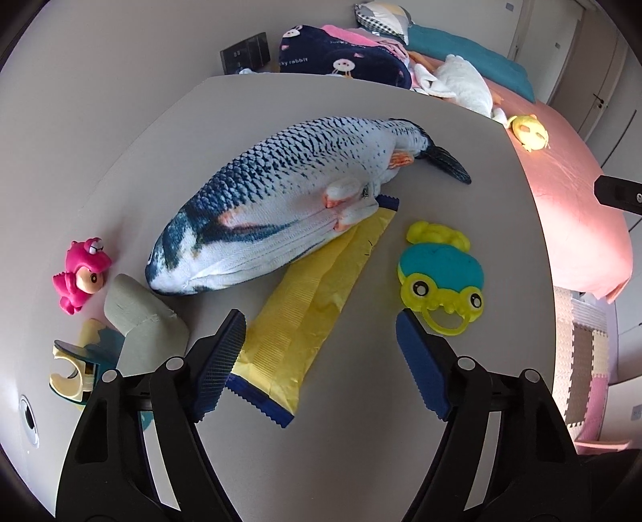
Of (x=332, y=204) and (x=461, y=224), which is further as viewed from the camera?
(x=461, y=224)

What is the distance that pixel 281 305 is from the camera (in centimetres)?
11.8

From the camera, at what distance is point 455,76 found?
691 millimetres

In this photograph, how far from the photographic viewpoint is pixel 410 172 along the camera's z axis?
0.631 ft

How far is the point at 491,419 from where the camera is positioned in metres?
0.10

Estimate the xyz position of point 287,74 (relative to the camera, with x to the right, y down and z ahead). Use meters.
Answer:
(-0.053, -0.277, 0.301)

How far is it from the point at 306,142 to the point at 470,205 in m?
0.14

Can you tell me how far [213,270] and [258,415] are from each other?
0.08 metres

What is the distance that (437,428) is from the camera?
10.5 cm

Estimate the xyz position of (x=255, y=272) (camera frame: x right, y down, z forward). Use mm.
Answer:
(-34, 8, 122)

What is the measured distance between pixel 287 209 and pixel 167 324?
8.6cm

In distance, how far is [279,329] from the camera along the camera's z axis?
111 millimetres

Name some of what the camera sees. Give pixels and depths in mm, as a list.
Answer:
- grey table (341, 462): 98 mm
- plush fish (289, 201): 116 mm
- yellow wrapper (317, 317): 119 mm

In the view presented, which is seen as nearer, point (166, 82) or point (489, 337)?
point (489, 337)

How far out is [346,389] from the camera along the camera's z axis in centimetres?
11.8

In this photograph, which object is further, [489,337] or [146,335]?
[489,337]

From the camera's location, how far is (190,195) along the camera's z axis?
0.597 feet

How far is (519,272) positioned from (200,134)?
334 mm
